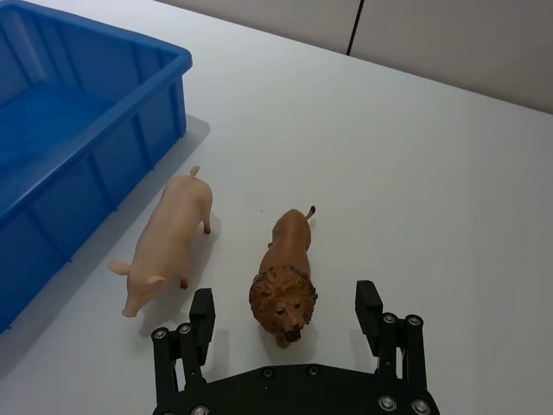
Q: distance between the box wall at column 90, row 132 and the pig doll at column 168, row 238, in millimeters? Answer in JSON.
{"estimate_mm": 79}
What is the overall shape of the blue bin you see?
Rectangular
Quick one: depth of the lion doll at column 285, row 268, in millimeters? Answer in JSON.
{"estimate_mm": 168}
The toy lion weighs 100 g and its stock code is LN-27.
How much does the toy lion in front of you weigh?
100 g
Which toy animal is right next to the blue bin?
The pig
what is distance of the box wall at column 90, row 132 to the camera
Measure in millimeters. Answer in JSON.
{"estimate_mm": 198}
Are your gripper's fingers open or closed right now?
Open
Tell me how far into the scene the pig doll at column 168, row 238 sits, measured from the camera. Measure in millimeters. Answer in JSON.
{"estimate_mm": 186}
